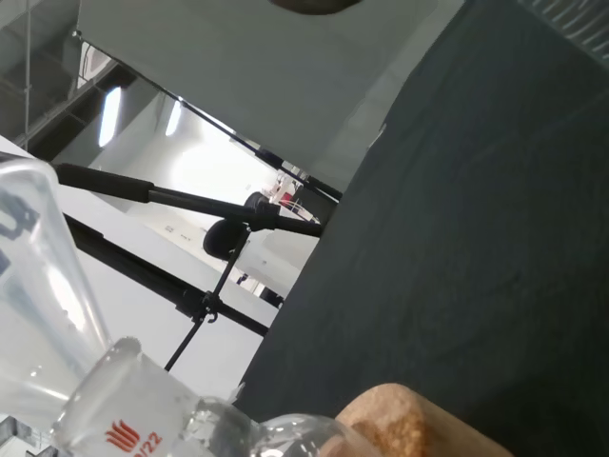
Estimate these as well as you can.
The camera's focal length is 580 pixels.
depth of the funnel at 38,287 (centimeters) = 12
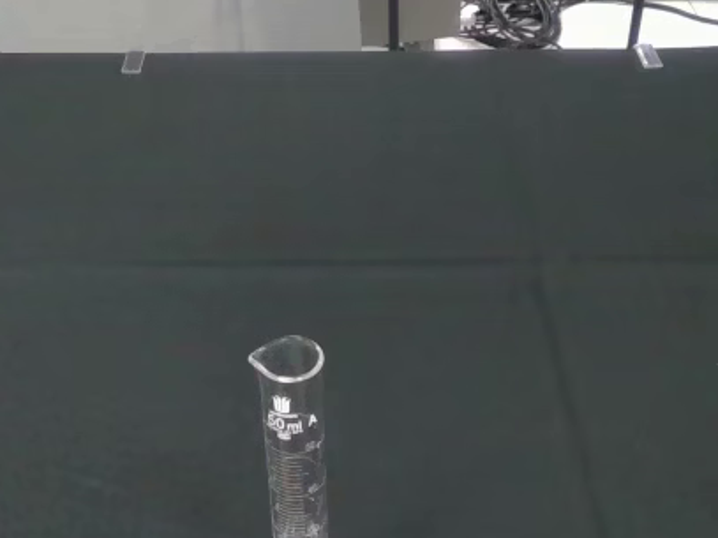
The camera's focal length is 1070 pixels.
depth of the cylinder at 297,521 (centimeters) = 48
